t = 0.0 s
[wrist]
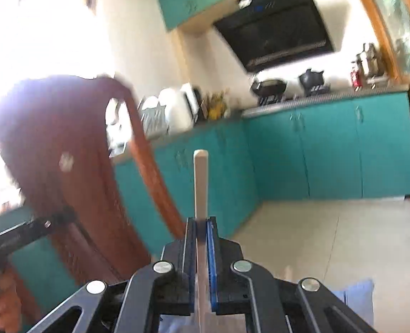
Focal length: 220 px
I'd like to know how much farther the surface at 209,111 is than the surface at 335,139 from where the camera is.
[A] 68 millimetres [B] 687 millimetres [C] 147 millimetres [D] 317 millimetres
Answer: B
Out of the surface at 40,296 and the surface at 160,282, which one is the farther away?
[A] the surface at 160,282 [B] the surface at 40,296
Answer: B
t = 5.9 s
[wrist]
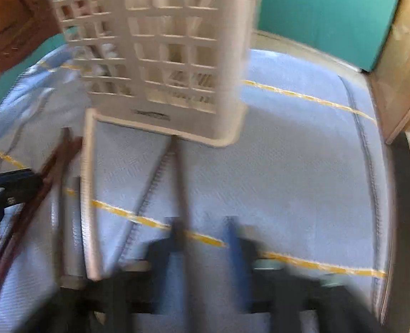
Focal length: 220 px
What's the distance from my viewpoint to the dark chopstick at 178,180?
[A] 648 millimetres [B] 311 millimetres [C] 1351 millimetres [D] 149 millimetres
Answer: D
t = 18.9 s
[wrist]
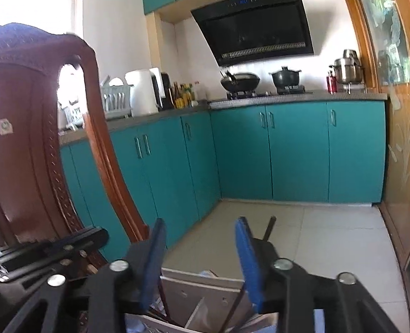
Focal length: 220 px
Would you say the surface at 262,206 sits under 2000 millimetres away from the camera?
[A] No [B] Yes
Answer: B
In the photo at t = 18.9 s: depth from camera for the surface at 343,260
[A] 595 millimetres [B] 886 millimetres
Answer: B
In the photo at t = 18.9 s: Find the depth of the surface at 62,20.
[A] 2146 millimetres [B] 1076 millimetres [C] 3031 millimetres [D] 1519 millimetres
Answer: B
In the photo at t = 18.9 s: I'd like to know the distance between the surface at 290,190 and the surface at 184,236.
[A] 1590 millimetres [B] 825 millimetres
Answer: B
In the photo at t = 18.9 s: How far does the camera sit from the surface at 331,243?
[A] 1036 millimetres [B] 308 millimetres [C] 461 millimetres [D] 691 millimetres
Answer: A
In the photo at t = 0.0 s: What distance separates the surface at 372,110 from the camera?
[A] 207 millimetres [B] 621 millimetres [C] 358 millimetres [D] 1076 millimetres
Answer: D
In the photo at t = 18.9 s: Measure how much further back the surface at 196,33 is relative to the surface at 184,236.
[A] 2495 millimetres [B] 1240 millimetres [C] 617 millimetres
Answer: C
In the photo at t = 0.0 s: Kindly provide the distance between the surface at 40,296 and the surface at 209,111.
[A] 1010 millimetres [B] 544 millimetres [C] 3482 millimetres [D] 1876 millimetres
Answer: D
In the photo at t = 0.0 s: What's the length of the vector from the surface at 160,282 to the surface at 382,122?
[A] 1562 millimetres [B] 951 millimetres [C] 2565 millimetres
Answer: A
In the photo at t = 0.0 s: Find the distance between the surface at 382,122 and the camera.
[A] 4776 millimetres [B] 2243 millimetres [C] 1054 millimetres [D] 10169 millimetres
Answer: C
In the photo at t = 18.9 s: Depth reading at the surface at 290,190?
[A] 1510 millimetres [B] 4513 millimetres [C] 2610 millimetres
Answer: A
